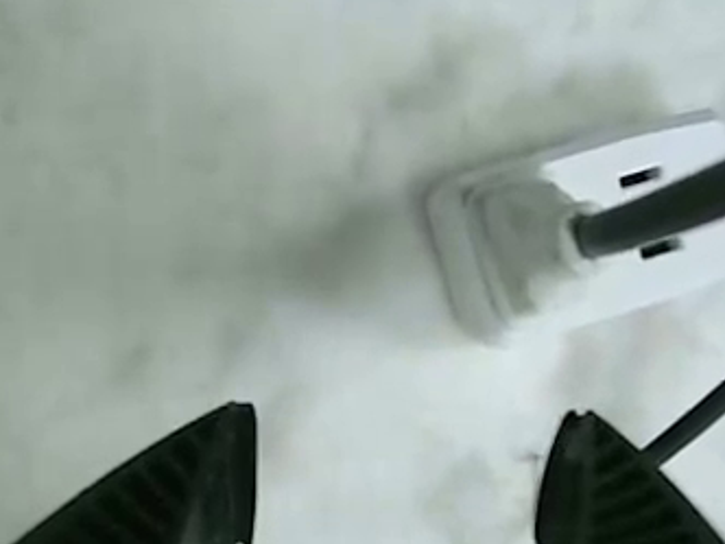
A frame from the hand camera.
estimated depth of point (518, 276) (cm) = 16.2
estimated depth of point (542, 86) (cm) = 18.5
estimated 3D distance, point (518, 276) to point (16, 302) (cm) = 8.6
